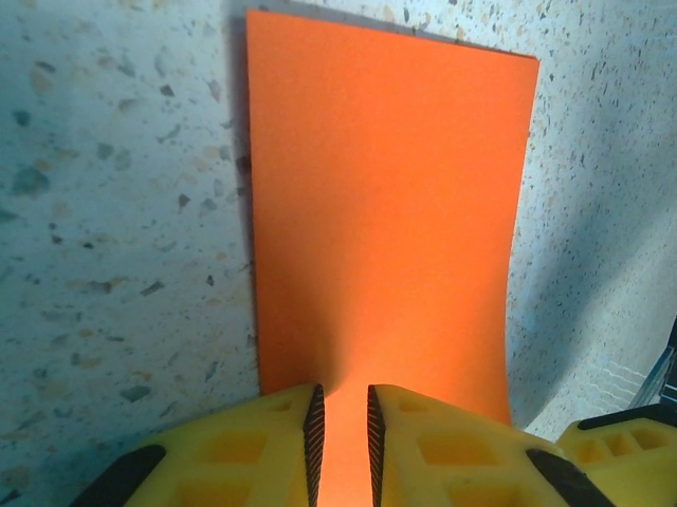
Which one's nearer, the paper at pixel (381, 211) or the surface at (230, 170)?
the surface at (230, 170)
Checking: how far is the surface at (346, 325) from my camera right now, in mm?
95 mm
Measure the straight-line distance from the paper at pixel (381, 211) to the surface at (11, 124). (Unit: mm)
66 mm
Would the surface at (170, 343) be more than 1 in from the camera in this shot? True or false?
true
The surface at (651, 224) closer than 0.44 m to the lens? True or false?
true
